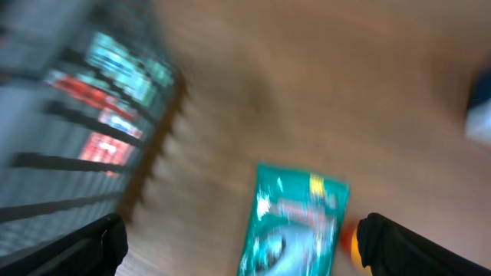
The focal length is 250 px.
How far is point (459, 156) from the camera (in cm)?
39.1
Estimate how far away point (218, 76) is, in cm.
41.4
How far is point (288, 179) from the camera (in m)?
0.366
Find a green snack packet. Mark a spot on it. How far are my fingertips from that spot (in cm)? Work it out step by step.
Where the fingertips would meet: pixel (243, 226), depth ≈ 9.5 cm
Green snack packet: pixel (301, 200), depth ≈ 35.7 cm
Ahead = object depth − fingertip depth = 35.7 − 9.5 = 26.2 cm
Right of the fingertips ≈ 8.0 cm
Down from the fingertips ≈ 5.5 cm
Total distance = √(ahead² + right² + down²) = √(26.2² + 8.0² + 5.5²) = 27.9 cm
